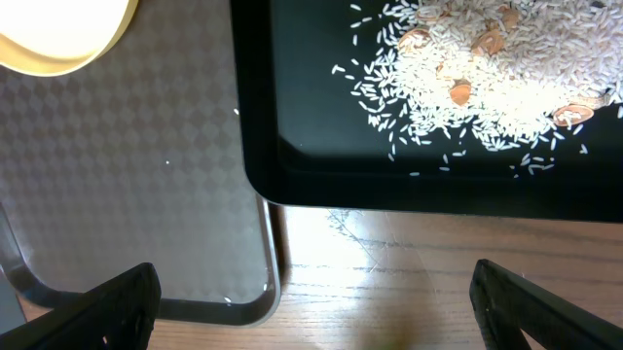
From the wrist camera view, how far is the black tray near <316, 161> from the fingertips? Answer: 14.1 centimeters from the fingertips.
